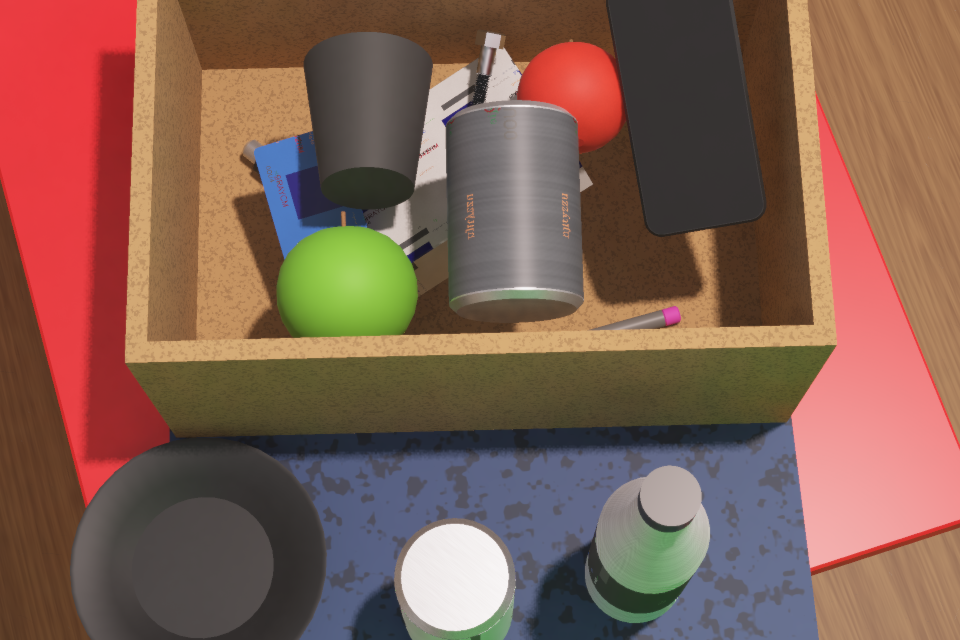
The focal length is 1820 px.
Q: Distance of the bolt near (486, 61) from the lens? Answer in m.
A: 1.104 meters or so.
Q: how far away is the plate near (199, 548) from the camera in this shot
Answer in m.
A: It's about 1.110 meters away.
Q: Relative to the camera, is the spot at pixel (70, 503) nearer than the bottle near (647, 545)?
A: no
